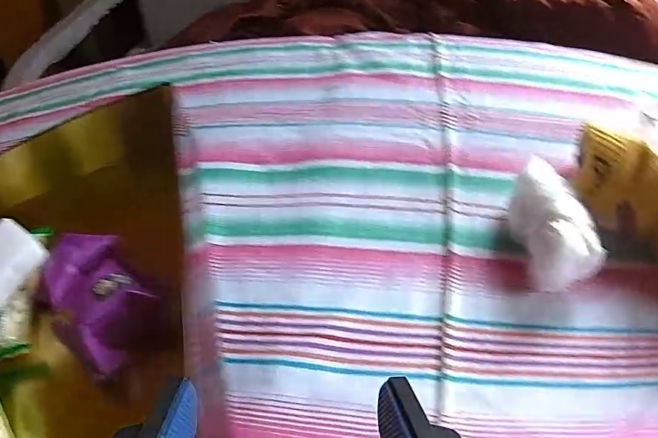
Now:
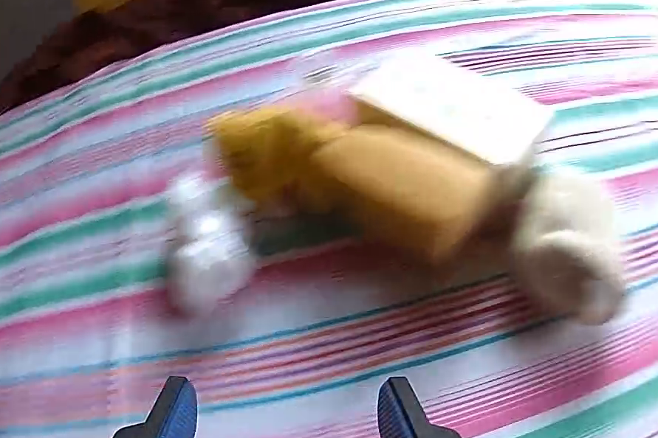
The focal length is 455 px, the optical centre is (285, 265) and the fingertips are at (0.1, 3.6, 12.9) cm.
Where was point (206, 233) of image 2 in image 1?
[572, 219]
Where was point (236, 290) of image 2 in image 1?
[584, 279]
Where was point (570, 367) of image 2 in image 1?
out of view
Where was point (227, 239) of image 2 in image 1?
[586, 231]
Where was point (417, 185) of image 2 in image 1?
out of view
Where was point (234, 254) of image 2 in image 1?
[593, 246]
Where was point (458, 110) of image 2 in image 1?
out of view
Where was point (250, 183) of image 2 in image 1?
[593, 190]
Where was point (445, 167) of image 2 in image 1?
out of view
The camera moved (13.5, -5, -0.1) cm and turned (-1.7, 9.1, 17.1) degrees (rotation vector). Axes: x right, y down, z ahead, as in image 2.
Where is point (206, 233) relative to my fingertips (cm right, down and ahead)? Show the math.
Match in image 1: (572, 219)
Lens distortion: too large to triangulate
Depth ≈ 20.9 cm
Right of the camera = (x - centre x) * depth / focal length = (206 - 285) * 20.9 / 455 = -3.6 cm
Down from the camera = (y - centre y) * depth / focal length = (233 - 265) * 20.9 / 455 = -1.5 cm
Offset = (right, down, depth) - fingertips = (-3.6, -1.5, 20.9) - (0.1, 3.6, 12.9) = (-3.7, -5.1, 8.0) cm
If I closed now, would that point be between the fingertips? no
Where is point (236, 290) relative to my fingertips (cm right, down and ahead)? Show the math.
Match in image 1: (584, 279)
Lens distortion: too large to triangulate
Depth ≈ 21.4 cm
Right of the camera = (x - centre x) * depth / focal length = (236 - 285) * 21.4 / 455 = -2.3 cm
Down from the camera = (y - centre y) * depth / focal length = (290 - 265) * 21.4 / 455 = 1.2 cm
Offset = (right, down, depth) - fingertips = (-2.3, 1.2, 21.4) - (0.1, 3.6, 12.9) = (-2.4, -2.4, 8.5) cm
If I closed now, would that point be between the fingertips? no
